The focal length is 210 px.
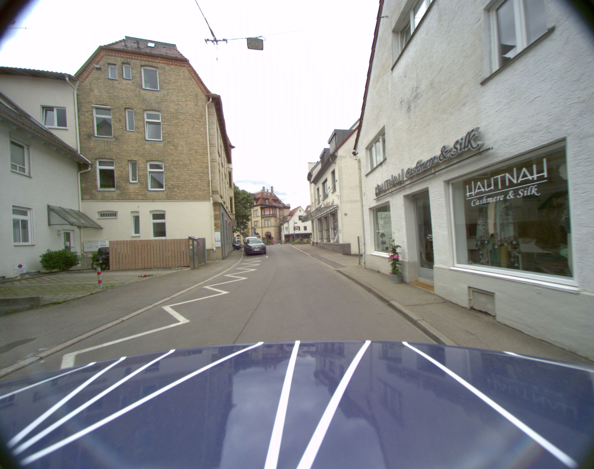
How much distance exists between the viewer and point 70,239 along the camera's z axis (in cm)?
1212

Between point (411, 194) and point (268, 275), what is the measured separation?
247 inches

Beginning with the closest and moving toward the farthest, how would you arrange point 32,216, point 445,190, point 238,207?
point 445,190, point 32,216, point 238,207

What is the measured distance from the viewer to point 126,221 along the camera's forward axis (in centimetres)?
1344

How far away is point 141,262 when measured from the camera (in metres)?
10.7

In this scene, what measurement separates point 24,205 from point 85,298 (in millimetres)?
7851

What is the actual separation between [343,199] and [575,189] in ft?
42.4

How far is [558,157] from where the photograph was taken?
2.34 meters

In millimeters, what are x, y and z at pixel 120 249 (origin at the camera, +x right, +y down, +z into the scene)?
(-8913, 628, 10466)

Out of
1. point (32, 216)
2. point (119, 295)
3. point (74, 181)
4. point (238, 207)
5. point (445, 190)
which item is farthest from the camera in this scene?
point (238, 207)

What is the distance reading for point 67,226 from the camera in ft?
35.5

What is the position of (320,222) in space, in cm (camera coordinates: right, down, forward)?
(236, -147, 2213)

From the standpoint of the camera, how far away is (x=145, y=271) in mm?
10529

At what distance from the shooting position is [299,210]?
5831 cm

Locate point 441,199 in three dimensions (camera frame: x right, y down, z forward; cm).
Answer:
(273, -71, 396)

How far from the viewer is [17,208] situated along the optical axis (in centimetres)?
914

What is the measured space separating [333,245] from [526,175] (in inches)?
547

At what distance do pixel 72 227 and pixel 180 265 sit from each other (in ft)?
19.0

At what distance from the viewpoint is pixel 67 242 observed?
477 inches

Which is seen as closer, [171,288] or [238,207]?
[171,288]

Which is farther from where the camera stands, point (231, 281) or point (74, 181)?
point (74, 181)

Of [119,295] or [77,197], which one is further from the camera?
[77,197]

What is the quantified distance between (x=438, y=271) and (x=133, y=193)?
55.1ft
